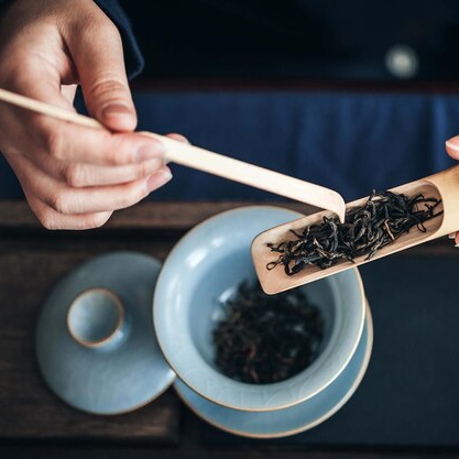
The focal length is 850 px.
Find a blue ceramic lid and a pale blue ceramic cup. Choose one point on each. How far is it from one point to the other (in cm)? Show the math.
Blue ceramic lid: pixel (104, 336), depth ≈ 43.8 cm
Pale blue ceramic cup: pixel (220, 281), depth ≈ 44.8 cm
Gap across the image ≈ 6.5 cm
Depth gap = 44.8 - 43.8 = 1.0 cm
Straight-line distance = √(gap across the image² + depth gap²) = √(6.5² + 1.0²) = 6.6 cm
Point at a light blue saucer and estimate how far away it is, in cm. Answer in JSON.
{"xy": [288, 414], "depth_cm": 43.4}
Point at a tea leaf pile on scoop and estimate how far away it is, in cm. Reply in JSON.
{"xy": [354, 232], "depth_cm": 42.1}
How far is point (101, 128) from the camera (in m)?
0.362
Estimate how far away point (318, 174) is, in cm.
51.5
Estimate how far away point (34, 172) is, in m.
0.403
